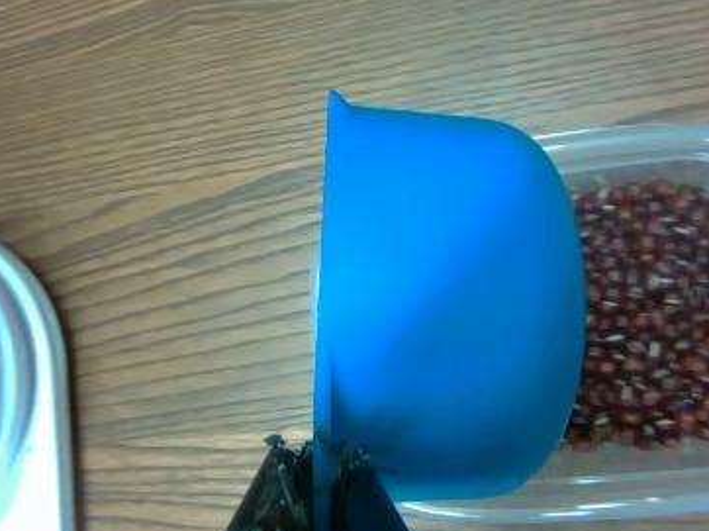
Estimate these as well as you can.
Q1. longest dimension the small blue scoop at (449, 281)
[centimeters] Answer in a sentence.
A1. The actual length of the small blue scoop at (449, 281) is close to 6.7 centimetres.

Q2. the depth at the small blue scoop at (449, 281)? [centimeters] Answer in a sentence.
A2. The small blue scoop at (449, 281) is at a depth of 9.8 centimetres.

